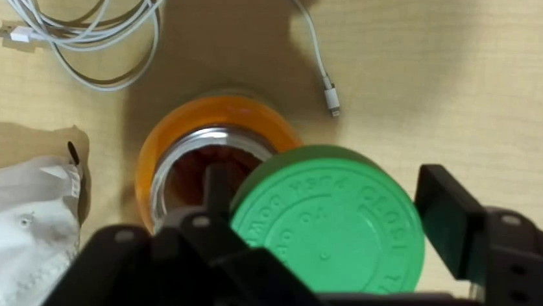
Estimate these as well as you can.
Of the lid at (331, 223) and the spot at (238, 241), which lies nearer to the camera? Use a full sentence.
Of the lid at (331, 223) and the spot at (238, 241), the one in front from the camera's view is the spot at (238, 241).
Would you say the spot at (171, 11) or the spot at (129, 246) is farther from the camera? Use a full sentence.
As for the spot at (171, 11) and the spot at (129, 246), the farther away is the spot at (171, 11).
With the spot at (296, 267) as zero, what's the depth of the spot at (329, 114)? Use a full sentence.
The spot at (329, 114) sits deeper in the scene than the spot at (296, 267), by 21cm.
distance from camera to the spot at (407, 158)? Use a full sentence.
From the lens, the spot at (407, 158) is about 39cm away.
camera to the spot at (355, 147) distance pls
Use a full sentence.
The spot at (355, 147) lies at roughly 39cm from the camera.
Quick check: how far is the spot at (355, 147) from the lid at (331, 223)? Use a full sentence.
The straight-line distance between the spot at (355, 147) and the lid at (331, 223) is 23cm.
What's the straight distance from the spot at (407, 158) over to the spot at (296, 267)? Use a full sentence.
The distance from the spot at (407, 158) to the spot at (296, 267) is 25cm.
